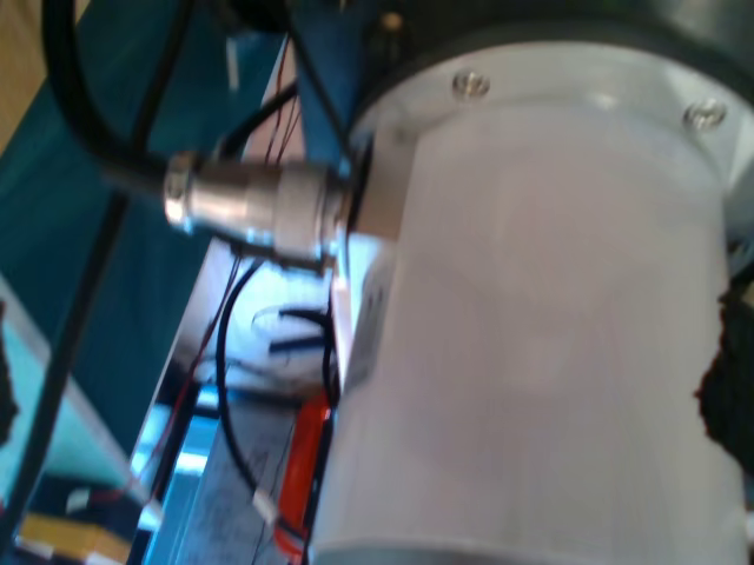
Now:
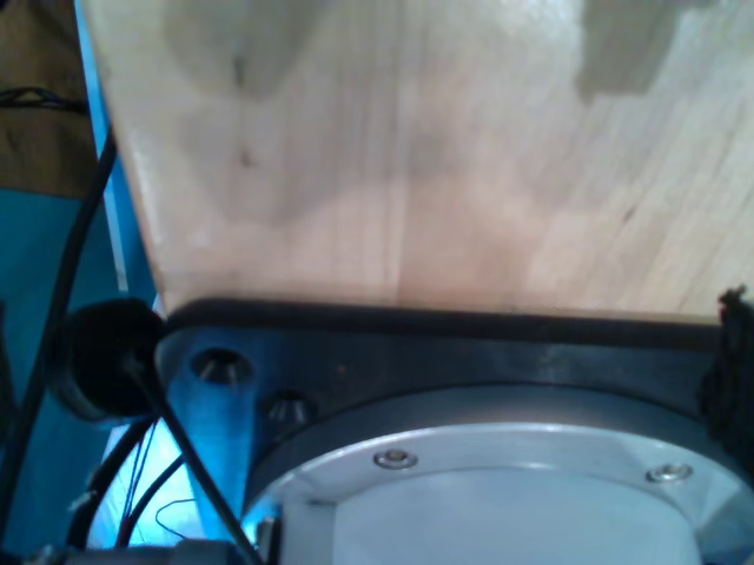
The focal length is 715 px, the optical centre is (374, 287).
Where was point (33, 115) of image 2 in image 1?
out of view
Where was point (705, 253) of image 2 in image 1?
out of view
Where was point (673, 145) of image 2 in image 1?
out of view
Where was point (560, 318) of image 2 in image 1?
out of view
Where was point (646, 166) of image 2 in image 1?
out of view
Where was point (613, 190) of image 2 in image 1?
out of view
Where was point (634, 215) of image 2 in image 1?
out of view
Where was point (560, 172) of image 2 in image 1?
out of view
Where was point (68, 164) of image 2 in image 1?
out of view
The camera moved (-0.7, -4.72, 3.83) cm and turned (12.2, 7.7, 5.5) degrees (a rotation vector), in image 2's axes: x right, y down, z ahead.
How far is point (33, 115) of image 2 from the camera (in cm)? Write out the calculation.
Match in image 1: out of view, so can't triangulate
Estimated depth ≈ 112.1 cm
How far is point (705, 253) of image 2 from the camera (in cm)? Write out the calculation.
Match in image 1: out of view, so can't triangulate
Estimated depth ≈ 12.3 cm
